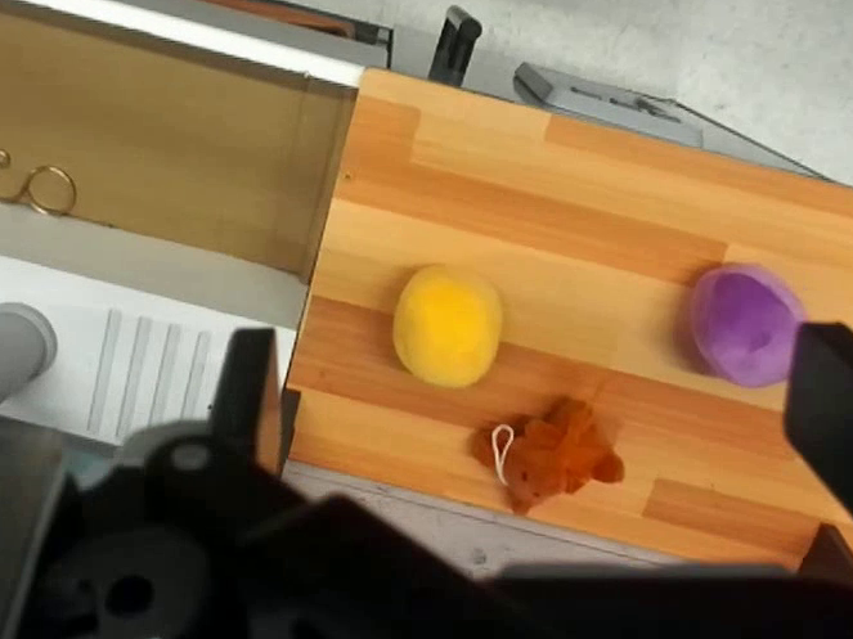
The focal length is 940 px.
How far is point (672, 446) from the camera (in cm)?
57.8
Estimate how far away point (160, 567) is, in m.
0.114
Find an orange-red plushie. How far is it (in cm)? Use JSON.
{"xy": [551, 455], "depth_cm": 54.0}
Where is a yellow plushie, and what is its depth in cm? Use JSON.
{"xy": [448, 324], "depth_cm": 51.0}
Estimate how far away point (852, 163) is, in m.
1.080
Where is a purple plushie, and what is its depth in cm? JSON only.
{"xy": [748, 324], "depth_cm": 49.0}
